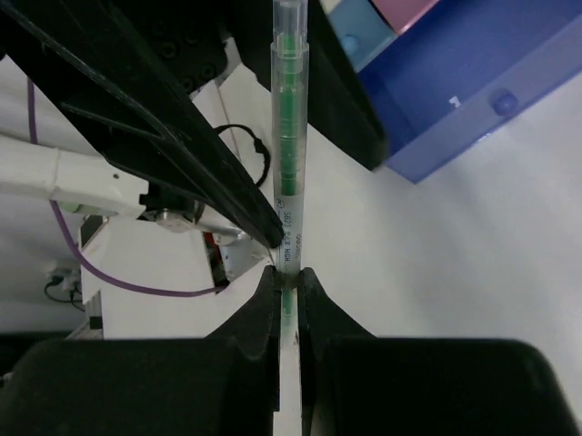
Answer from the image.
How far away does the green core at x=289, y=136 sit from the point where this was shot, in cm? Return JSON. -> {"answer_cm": 10.1}
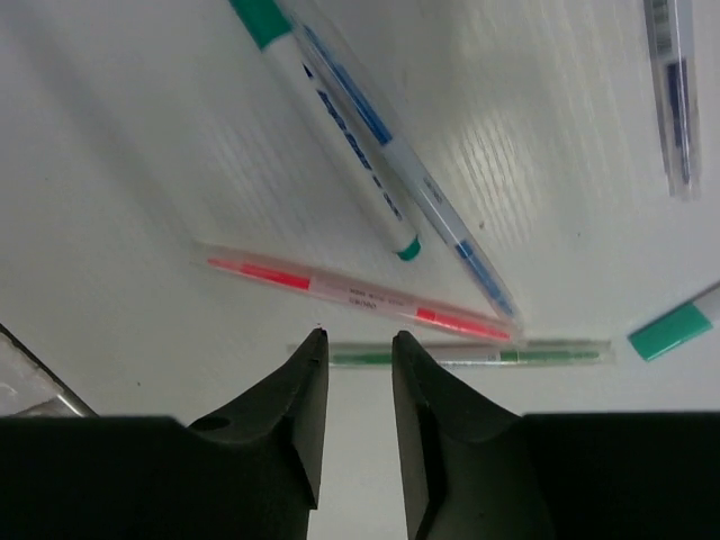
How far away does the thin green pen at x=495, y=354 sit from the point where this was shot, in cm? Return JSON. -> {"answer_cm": 20.8}
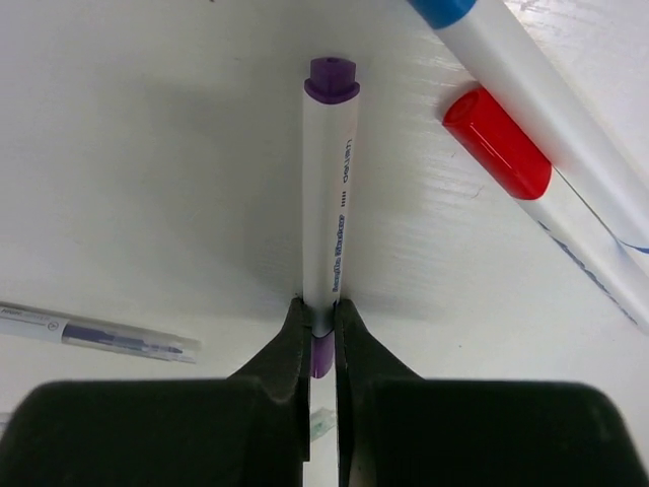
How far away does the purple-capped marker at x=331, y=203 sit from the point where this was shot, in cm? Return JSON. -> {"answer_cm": 10.9}
